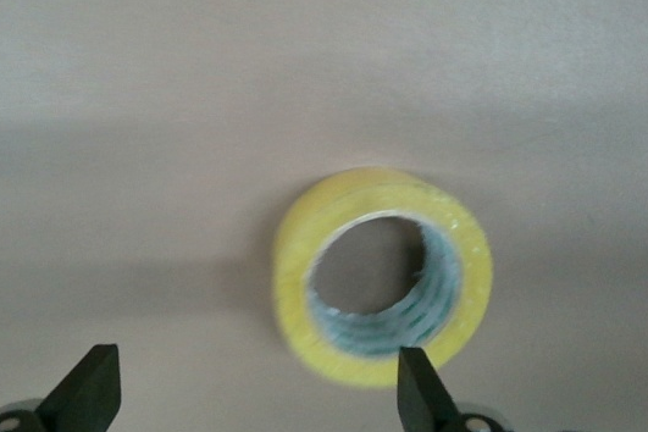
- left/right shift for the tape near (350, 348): Right by 43 mm.
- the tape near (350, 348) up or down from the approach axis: Down.
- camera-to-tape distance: 250 mm.
